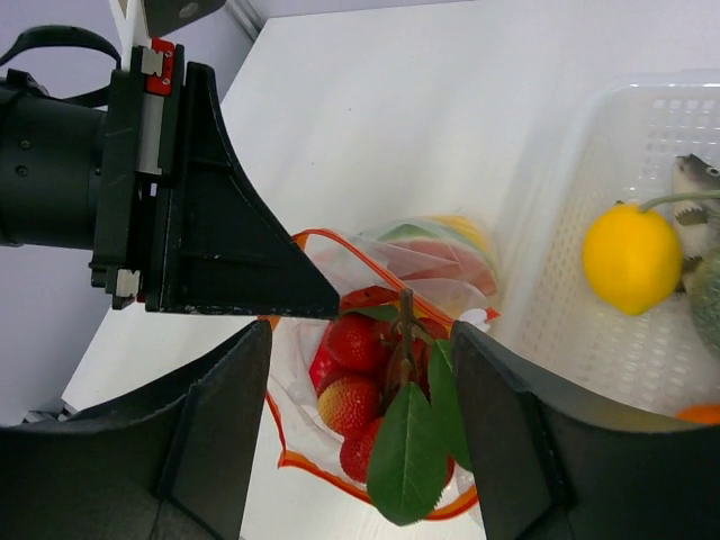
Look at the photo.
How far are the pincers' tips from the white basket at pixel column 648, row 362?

304 millimetres

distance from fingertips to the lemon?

256 millimetres

